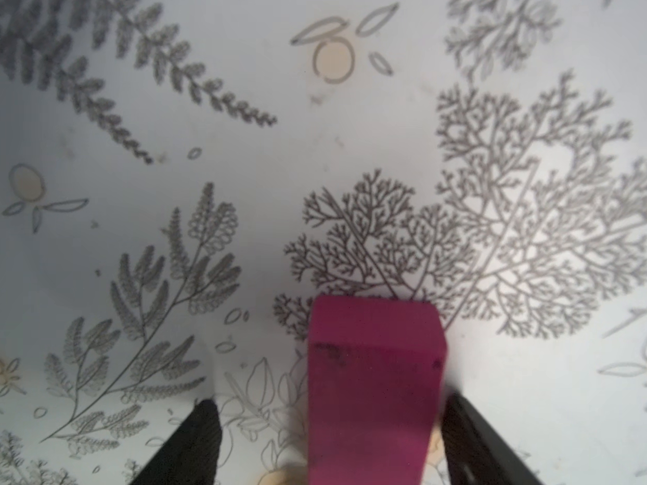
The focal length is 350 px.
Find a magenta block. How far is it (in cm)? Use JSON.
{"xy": [376, 341], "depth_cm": 7.3}
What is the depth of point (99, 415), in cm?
10.8
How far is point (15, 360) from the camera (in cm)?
10.1
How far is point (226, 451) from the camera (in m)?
0.11
